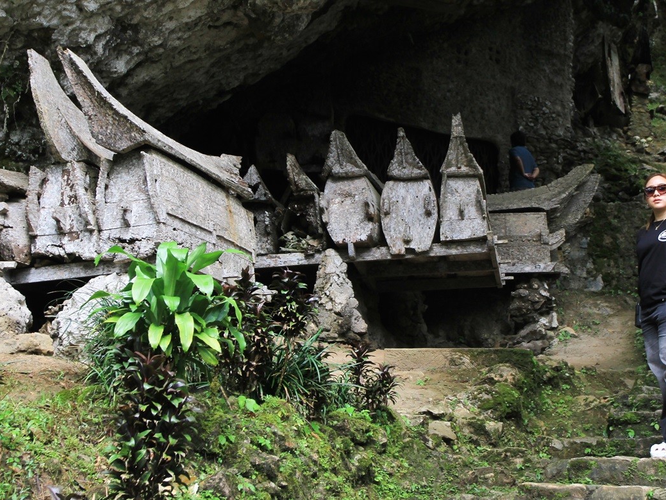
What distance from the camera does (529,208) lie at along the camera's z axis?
1179 centimetres

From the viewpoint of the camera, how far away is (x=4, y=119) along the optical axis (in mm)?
9755

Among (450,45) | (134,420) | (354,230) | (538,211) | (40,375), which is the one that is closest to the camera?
(134,420)

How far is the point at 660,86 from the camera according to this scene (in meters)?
22.1

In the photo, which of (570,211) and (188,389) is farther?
(570,211)

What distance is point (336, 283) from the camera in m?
9.27

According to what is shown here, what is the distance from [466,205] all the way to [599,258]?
4643 millimetres

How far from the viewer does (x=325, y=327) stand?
902 cm

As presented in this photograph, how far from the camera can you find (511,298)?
39.5 ft

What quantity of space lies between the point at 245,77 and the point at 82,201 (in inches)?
195

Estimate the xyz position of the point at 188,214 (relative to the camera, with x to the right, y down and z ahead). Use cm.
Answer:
(-119, -29, 727)

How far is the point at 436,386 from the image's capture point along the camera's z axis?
794cm

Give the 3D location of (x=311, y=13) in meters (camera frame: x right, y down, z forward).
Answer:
(-0.27, -2.91, 10.86)

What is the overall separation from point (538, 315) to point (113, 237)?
6.24m

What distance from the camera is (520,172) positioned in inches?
530

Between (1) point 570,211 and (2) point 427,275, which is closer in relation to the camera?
(2) point 427,275

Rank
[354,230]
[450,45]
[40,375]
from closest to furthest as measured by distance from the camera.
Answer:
[40,375] → [354,230] → [450,45]

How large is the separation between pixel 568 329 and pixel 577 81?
814cm

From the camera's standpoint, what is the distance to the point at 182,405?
433 centimetres

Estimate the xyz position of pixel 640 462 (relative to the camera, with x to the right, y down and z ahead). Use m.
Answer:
(1.78, 1.23, 5.08)

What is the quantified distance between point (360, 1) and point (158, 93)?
11.4 ft

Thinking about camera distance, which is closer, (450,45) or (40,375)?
(40,375)

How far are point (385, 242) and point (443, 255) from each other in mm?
692
